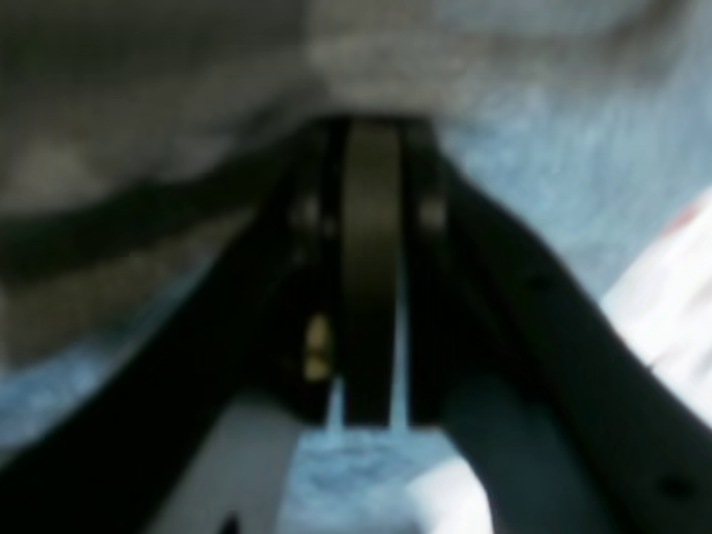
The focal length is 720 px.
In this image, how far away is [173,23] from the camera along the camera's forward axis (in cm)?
9.3

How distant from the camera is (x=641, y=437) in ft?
0.21

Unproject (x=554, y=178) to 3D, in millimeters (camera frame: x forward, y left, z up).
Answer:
(124, -34, 15)

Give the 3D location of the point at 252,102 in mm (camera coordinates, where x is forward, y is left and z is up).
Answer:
(98, 14, 23)

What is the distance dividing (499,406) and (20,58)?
72 mm

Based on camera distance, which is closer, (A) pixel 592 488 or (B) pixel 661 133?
(A) pixel 592 488

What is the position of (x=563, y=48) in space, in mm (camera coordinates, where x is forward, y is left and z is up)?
(109, -32, 34)

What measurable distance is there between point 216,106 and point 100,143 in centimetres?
1.6

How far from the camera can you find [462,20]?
0.10 m

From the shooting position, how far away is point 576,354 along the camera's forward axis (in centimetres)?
7.2

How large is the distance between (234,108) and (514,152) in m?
0.05

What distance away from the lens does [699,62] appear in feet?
0.38

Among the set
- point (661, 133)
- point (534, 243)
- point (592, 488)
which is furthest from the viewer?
point (661, 133)

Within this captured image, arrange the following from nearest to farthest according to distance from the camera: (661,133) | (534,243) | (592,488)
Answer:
(592,488) < (534,243) < (661,133)

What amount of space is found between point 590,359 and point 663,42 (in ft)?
0.22

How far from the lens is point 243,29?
9.6cm

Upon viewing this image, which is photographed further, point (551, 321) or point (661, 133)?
point (661, 133)

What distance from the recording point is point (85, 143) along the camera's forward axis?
0.10 meters

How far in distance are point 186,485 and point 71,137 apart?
0.189 ft

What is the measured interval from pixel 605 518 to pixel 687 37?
86 mm

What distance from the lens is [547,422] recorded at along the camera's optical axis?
6.7 centimetres

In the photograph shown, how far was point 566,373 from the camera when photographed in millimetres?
69
